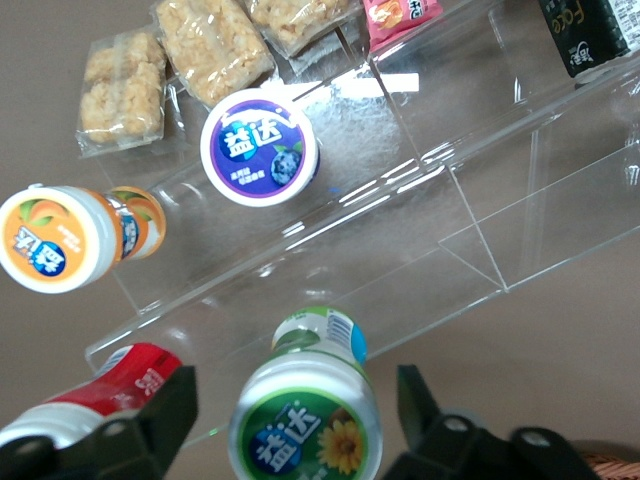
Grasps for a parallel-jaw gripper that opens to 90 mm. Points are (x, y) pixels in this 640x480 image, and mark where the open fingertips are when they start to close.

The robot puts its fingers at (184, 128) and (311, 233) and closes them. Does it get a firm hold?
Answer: Yes

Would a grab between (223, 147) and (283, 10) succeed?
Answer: No

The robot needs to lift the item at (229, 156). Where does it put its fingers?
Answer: [[244, 219], [298, 86]]

